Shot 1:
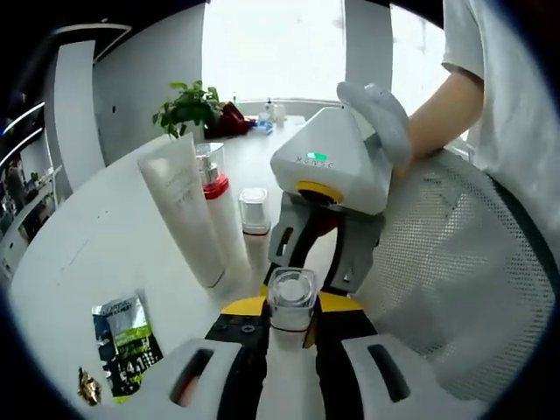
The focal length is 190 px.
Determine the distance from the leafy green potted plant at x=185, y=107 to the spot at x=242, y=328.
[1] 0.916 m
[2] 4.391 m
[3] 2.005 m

[1] 0.916 m

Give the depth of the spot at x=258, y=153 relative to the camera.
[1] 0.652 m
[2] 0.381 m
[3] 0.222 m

[1] 0.652 m

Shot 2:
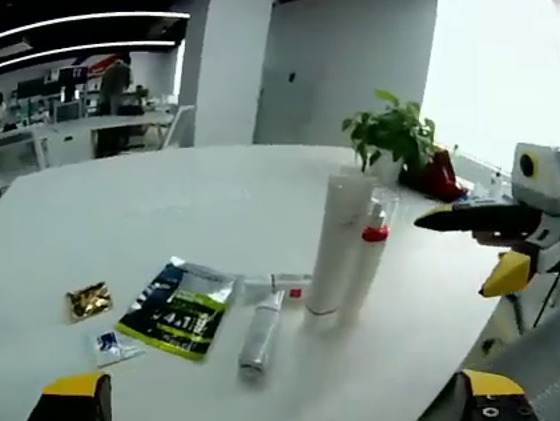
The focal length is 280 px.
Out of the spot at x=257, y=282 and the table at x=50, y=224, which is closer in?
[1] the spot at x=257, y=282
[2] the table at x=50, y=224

[1] the spot at x=257, y=282

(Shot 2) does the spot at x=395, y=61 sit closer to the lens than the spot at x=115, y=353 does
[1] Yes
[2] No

[2] No

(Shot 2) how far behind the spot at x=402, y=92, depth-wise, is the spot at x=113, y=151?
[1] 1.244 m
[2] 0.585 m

[2] 0.585 m

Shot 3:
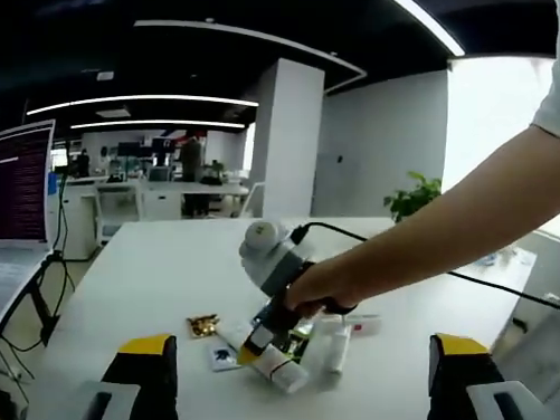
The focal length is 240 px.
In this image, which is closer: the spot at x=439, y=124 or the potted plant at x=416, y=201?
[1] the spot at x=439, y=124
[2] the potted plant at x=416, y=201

[2] the potted plant at x=416, y=201

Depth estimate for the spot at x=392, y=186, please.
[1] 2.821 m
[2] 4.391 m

[1] 2.821 m

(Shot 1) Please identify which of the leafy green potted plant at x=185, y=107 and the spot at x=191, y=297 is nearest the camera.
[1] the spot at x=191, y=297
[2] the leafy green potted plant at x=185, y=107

[1] the spot at x=191, y=297

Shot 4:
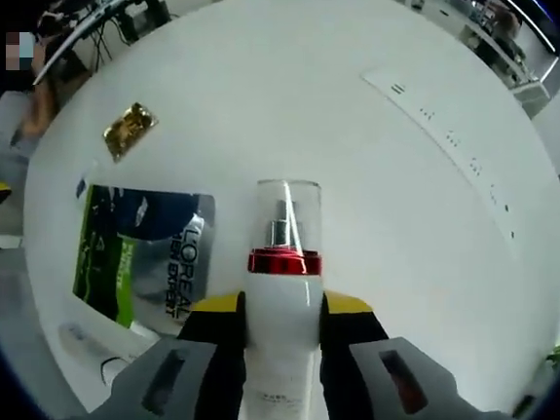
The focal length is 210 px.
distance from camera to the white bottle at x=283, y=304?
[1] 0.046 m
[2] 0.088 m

[2] 0.088 m

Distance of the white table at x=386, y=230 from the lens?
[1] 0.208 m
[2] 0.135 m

[2] 0.135 m

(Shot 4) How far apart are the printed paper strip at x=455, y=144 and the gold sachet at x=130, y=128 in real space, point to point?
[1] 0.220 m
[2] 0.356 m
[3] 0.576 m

[2] 0.356 m

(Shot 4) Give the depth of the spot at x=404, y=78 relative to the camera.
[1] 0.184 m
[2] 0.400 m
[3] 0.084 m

[1] 0.184 m

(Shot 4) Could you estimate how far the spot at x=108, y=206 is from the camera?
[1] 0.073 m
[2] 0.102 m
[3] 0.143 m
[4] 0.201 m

[3] 0.143 m

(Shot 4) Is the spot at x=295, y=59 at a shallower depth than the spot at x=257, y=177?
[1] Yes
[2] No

[2] No

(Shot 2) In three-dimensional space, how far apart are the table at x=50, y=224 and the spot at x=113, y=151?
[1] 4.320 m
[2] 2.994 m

[2] 2.994 m

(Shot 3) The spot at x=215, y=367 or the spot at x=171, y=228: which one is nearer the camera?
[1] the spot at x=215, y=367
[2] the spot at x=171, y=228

[1] the spot at x=215, y=367

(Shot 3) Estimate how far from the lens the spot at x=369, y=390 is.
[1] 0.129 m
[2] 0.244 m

[2] 0.244 m

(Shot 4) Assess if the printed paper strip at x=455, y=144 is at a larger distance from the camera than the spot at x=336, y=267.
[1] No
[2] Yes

[2] Yes

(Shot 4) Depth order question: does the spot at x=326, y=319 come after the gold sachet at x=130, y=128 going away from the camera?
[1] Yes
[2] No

[2] No

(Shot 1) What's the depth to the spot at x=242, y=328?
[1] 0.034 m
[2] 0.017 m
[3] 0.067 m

[3] 0.067 m

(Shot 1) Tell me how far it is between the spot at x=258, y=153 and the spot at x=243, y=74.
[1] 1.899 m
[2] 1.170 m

[1] 1.899 m

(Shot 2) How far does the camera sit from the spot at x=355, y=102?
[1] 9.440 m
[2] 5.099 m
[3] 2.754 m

[3] 2.754 m

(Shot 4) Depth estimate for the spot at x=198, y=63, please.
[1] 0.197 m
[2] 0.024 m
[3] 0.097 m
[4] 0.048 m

[1] 0.197 m

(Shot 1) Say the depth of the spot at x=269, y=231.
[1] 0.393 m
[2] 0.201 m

[2] 0.201 m

